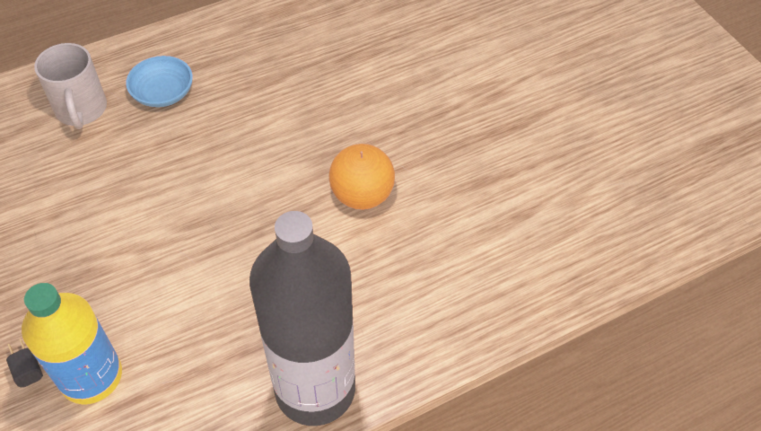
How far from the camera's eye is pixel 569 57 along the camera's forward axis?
122.5 cm

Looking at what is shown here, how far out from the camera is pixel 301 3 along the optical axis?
50.61 inches

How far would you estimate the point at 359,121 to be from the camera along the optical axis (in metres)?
1.154

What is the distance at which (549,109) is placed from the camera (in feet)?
3.833

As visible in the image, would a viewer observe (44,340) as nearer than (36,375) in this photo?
Yes

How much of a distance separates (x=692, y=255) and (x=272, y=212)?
0.512m

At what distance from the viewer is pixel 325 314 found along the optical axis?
2.375 ft

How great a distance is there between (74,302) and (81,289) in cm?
17.3

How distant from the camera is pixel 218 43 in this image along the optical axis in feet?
4.054

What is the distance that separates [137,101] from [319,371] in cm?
52.3

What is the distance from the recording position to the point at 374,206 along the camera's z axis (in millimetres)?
1074

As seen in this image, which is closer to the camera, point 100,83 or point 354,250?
point 354,250

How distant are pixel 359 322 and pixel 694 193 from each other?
459mm

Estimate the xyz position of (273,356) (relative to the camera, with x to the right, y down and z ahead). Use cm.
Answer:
(-9.9, 13.1, 80.0)

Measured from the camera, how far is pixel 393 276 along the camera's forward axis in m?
1.017

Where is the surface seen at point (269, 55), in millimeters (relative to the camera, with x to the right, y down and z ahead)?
(-157, -227, 1223)

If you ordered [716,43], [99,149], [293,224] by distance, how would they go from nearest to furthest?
[293,224]
[99,149]
[716,43]
